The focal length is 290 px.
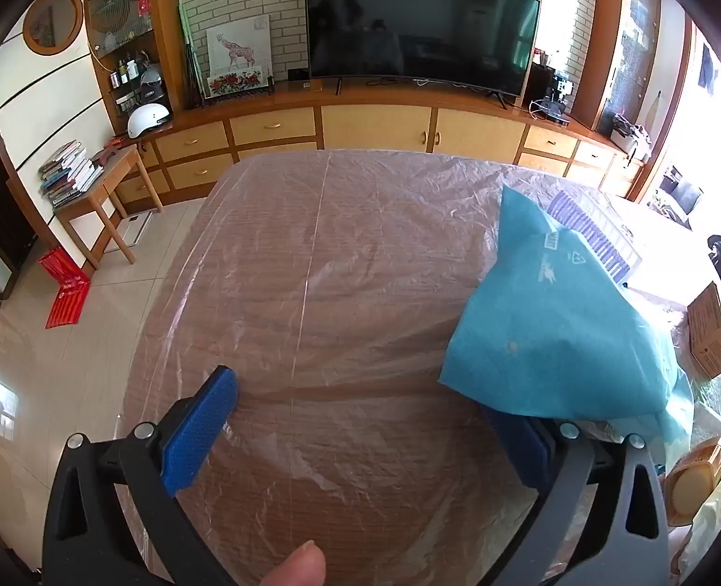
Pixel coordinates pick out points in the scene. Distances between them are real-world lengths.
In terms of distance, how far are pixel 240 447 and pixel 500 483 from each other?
0.097 meters

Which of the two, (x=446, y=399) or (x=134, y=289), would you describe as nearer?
(x=446, y=399)

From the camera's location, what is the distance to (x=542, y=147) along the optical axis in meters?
1.322

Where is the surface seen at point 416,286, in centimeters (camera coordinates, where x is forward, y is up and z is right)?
(13.0, 0.3, 2.6)

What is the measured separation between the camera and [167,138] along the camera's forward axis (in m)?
1.105

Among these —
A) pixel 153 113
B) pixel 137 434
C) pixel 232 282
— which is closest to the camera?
pixel 137 434

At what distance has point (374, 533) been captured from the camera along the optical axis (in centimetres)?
7.1

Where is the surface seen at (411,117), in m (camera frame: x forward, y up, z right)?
(1.211, 0.865, 0.255)

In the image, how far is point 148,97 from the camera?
1032 millimetres

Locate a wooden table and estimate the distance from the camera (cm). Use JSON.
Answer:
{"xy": [334, 267], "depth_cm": 13.6}

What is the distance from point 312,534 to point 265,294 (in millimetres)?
102

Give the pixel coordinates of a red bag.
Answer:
[65, 291]

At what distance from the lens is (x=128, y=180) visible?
1.206 meters

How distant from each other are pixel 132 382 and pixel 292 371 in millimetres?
80

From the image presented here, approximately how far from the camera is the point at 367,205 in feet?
0.538

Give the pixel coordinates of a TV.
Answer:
(418, 34)

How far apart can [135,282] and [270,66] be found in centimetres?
138.4

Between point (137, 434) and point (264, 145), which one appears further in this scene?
point (264, 145)

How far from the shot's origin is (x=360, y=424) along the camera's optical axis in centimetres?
9.5

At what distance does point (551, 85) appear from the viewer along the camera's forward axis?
1.086m

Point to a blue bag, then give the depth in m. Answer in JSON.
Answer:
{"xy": [559, 333], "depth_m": 0.068}
